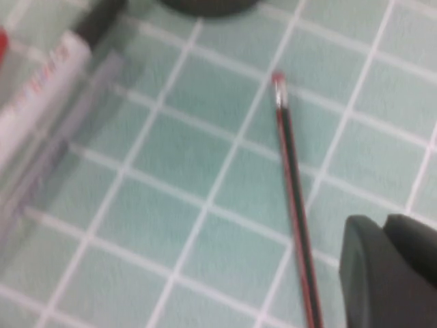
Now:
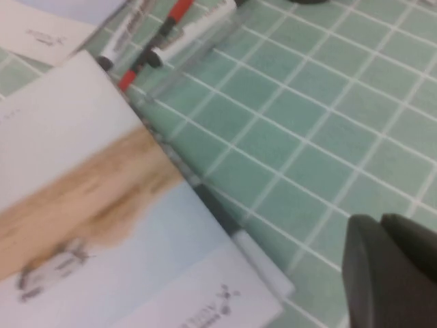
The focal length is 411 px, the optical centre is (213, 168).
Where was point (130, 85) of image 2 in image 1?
out of view
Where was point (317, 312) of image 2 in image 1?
out of view
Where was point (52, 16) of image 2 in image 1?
out of view
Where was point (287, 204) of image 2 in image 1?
out of view
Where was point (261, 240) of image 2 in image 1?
out of view
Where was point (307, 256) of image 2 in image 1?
out of view
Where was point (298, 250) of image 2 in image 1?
out of view
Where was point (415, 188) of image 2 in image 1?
out of view
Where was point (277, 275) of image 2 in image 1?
out of view
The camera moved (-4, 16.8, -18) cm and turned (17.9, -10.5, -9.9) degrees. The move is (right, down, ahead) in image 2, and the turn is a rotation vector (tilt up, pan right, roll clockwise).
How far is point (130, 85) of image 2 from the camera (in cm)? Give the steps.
In image 1: out of view, so can't triangulate
Estimated depth ≈ 38.8 cm
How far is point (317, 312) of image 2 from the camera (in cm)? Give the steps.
In image 1: out of view, so can't triangulate
Estimated depth ≈ 27.9 cm
